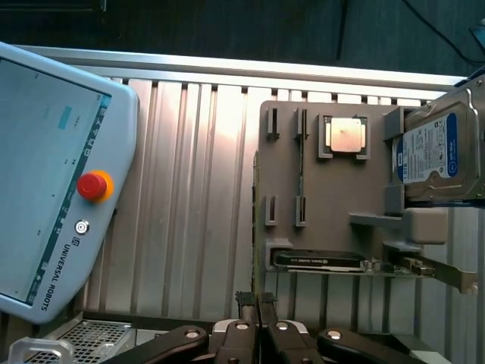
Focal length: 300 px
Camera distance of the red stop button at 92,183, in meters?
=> about 0.326m
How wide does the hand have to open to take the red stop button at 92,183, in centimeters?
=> about 3.1cm
